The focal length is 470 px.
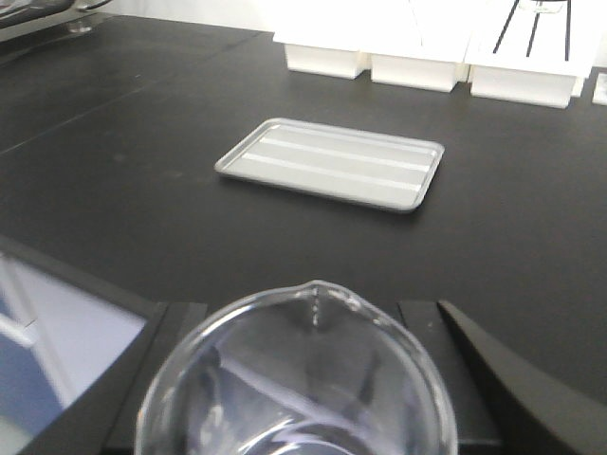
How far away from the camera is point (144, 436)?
3.03 inches

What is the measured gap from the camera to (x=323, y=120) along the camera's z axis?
650 millimetres

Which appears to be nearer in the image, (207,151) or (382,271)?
(382,271)

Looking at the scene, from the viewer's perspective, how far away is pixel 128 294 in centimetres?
38.6

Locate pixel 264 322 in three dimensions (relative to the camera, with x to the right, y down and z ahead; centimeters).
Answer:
(-0.9, 2.5, 10.5)

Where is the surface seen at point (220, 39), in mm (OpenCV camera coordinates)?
(-183, -377, 1017)

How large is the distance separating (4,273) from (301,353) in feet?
2.036

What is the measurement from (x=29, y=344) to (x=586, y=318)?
0.687 m

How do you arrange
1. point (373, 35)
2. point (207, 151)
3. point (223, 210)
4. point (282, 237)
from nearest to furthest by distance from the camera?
1. point (282, 237)
2. point (223, 210)
3. point (207, 151)
4. point (373, 35)

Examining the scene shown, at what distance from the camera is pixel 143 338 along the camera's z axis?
0.099 m

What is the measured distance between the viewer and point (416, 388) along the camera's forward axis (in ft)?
0.299

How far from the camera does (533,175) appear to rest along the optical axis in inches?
20.31

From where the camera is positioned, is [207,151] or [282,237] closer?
[282,237]

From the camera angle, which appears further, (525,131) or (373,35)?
(373,35)

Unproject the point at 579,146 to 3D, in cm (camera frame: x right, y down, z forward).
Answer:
(32.8, -8.1, 56.9)

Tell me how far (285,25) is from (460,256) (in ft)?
2.603

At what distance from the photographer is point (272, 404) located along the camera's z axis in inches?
4.08

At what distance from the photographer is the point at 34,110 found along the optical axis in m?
0.718

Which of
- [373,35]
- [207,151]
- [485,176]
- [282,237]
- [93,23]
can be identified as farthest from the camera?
[93,23]

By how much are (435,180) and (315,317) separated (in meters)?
0.433

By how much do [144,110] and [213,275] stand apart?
404 mm

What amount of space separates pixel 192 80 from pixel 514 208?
1.888ft

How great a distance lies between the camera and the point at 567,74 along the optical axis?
2.014 feet
